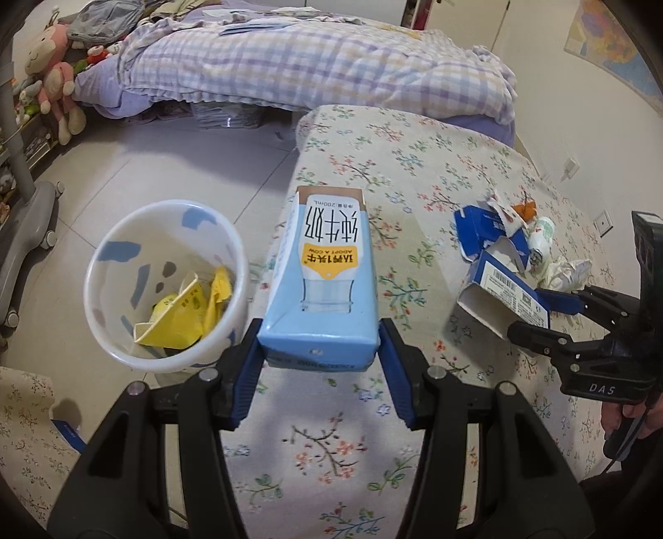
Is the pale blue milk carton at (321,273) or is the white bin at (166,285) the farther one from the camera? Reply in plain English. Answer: Looks like the white bin.
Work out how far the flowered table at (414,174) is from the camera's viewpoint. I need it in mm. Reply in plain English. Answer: Maybe 299 millimetres.
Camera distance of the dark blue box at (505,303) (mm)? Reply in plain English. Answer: It's about 147 millimetres away.
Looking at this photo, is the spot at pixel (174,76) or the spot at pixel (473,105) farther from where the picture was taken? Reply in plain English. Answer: The spot at pixel (174,76) lies farther out.
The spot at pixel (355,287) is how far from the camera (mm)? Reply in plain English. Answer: Estimated at 110 millimetres.
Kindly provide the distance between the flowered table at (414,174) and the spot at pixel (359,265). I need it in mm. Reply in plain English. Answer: I get 236 millimetres.
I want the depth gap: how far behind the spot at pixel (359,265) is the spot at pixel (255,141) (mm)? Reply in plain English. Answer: Roughly 693 millimetres farther from the camera.
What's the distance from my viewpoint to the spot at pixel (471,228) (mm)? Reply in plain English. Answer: Around 243 millimetres.
